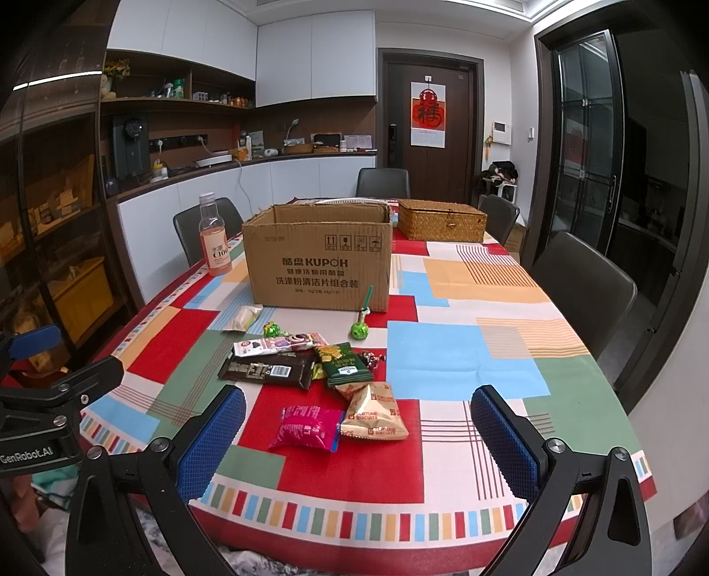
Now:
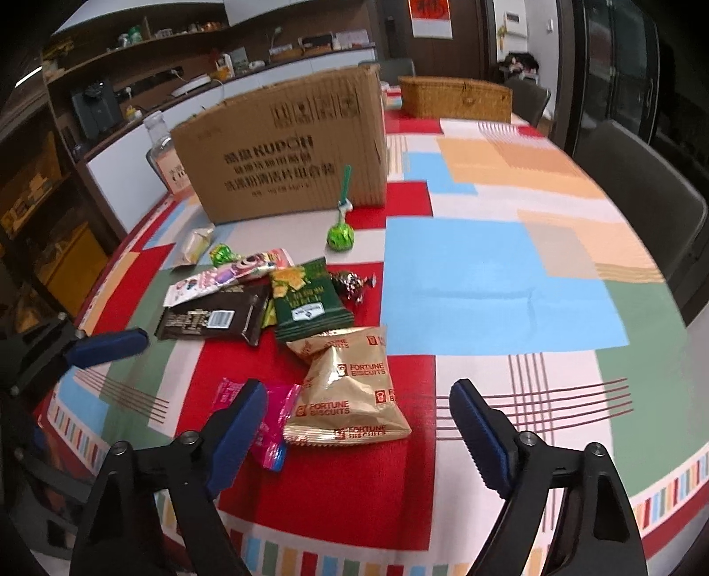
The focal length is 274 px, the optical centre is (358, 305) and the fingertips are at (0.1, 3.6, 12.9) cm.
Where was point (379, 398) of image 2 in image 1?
[392, 413]
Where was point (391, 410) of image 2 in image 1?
[398, 421]
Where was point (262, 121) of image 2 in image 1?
[316, 242]
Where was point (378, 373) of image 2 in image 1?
[391, 401]
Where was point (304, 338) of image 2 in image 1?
[346, 383]
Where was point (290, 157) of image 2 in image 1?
[330, 271]
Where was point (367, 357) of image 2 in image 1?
[385, 393]
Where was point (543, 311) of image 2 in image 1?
[486, 377]
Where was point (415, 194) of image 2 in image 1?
[406, 305]
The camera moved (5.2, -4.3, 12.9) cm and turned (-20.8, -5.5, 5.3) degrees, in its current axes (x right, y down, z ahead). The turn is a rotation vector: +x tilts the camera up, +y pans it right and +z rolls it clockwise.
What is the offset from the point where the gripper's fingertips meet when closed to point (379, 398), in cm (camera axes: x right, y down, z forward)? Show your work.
In image 1: (392, 413)
Lens distortion: too large to triangulate
Estimated depth ≈ 13.8 cm
Right of the camera ≈ 1.1 cm
Down from the camera ≈ 4.9 cm
Offset = (right, down, depth) − fingertips = (1.1, 4.9, 13.8) − (0.1, 3.6, 12.9) = (1.0, 1.3, 0.9) cm
Is that point where the fingertips would close? maybe
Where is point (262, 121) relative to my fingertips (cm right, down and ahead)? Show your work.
In image 1: (316, 242)
Lens distortion: too large to triangulate
Estimated depth ≈ 20.7 cm
Right of the camera ≈ -9.2 cm
Down from the camera ≈ -17.6 cm
Offset = (right, down, depth) − fingertips = (-9.2, -17.6, 20.7) − (0.1, 3.6, 12.9) = (-9.3, -21.2, 7.8) cm
Is that point where the fingertips would close? no
